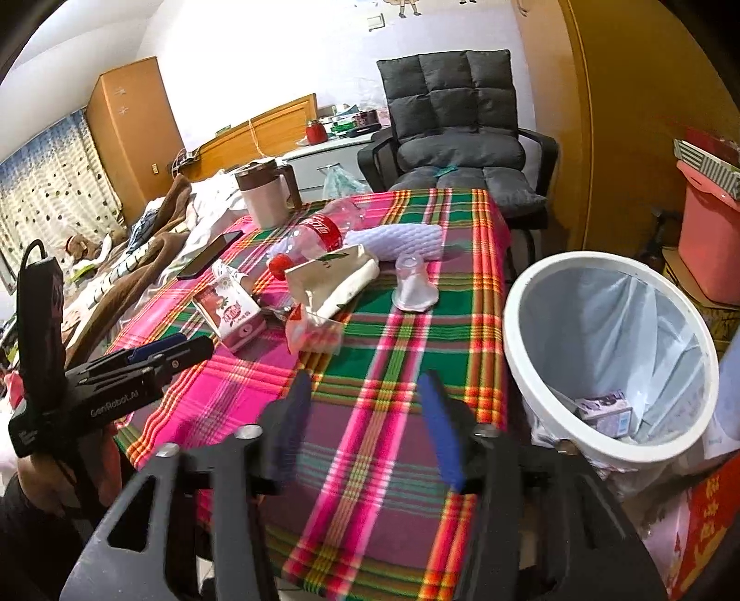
Q1. Need depth of the spot at pixel (376, 431) from the camera. Give it in mm.
A1. Roughly 177 mm from the viewpoint.

Q2. What is the depth value of the spot at pixel (564, 177), in mm?
A2. Close to 525 mm.

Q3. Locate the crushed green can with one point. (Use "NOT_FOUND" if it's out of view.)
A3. NOT_FOUND

Q4. Work out how far the crushed beige paper bag is from the camera's viewpoint. Give it in mm. (Use "NOT_FOUND" if it's out of view.)
A4. Estimated at 295 mm.

Q5. From this vantage point, how far off is the rolled lilac cloth, in mm? (Use "NOT_FOUND" if it's out of view.)
A5. Roughly 309 mm from the viewpoint.

